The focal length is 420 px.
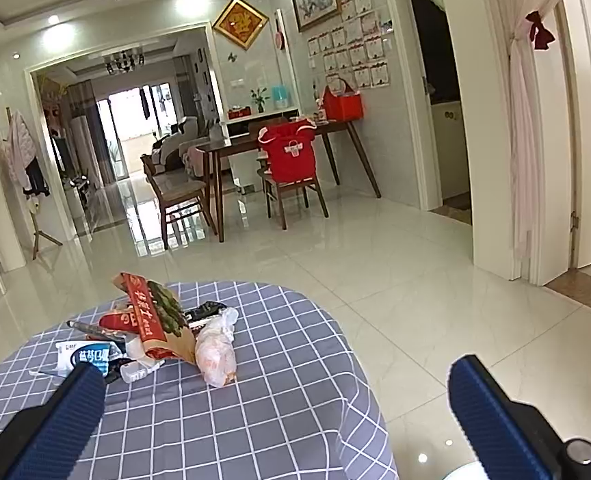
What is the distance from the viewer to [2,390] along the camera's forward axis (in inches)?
18.41

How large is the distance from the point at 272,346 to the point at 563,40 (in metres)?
1.843

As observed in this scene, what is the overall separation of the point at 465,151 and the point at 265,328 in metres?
3.008

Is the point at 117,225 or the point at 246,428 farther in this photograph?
the point at 117,225

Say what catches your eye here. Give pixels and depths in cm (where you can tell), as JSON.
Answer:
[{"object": "crumpled clear plastic bag", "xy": [218, 351]}, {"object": "round table", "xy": [203, 444], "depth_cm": 35.0}]

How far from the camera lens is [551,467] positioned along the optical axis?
2.51 inches

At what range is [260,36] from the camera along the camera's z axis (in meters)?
4.512

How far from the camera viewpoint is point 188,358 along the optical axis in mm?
467

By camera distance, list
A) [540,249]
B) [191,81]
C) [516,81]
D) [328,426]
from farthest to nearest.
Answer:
[191,81]
[540,249]
[516,81]
[328,426]

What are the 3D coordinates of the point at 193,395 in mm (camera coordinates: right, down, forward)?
(-109, 170, 428)

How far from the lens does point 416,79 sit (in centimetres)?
274.6

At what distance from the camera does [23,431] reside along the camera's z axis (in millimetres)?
73

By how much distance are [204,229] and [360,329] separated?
7.433 ft

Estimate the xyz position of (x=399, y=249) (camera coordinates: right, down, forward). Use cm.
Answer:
(62.0, 5.8, 247.3)

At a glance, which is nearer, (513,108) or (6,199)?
(513,108)

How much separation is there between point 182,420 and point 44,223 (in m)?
4.555

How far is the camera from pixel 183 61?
5.002 m

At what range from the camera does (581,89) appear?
1.491 m
